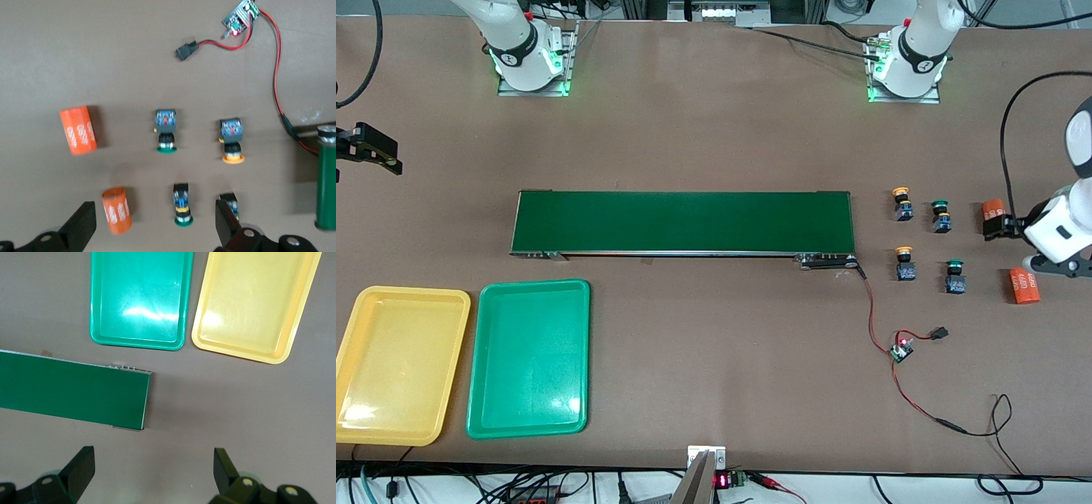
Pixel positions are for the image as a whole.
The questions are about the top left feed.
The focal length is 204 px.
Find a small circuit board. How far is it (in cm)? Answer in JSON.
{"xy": [241, 18], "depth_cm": 32.4}
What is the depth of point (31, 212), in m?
0.443
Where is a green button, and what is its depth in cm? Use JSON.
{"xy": [182, 205], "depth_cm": 38.3}
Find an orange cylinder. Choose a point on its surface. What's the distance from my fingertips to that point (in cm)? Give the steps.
Where the fingertips would meet: at (156, 205), depth ≈ 16.4 cm
Orange cylinder: at (116, 210), depth ≈ 38.6 cm
Ahead = object depth - fingertip depth = 38.6 - 16.4 = 22.2 cm
Right of the fingertips ≈ -9.0 cm
Down from the fingertips ≈ 9.5 cm
Total distance = √(ahead² + right² + down²) = √(22.2² + (-9.0)² + 9.5²) = 25.8 cm
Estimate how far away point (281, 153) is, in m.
0.386
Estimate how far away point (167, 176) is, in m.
0.410
